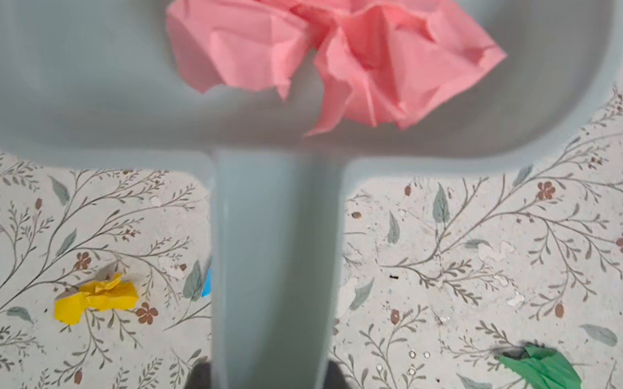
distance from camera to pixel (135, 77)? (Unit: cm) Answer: 9.2 centimetres.
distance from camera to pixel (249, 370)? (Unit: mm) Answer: Pixel (249, 370) sits about 80 millimetres away.
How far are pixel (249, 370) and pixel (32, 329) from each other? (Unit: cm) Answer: Around 43.2 centimetres.
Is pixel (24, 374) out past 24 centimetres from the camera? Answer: Yes
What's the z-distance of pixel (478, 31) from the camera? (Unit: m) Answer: Roughly 0.098 metres from the viewpoint.
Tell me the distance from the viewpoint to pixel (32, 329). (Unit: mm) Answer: Pixel (32, 329) sits about 422 millimetres away.
